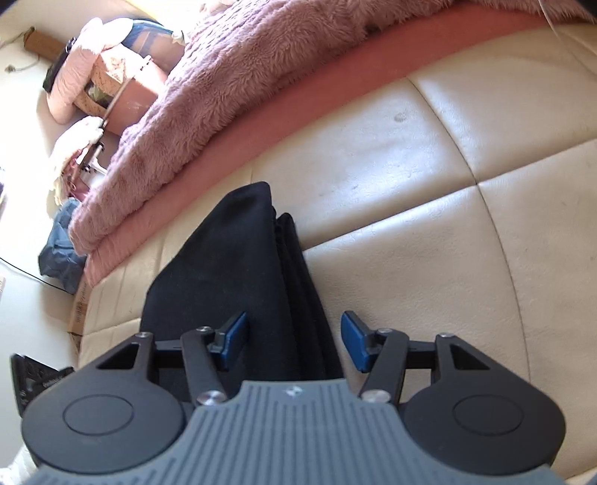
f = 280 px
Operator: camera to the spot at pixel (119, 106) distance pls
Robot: ~1429 mm
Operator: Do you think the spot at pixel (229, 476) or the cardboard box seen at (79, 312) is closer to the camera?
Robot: the spot at pixel (229, 476)
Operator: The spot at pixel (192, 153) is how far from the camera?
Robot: ~376 mm
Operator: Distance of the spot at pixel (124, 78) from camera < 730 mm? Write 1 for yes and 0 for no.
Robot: 0
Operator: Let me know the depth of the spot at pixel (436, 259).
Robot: ~136 mm
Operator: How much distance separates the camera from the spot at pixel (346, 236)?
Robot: ~180 mm
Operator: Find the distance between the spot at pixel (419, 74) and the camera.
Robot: ~191 mm
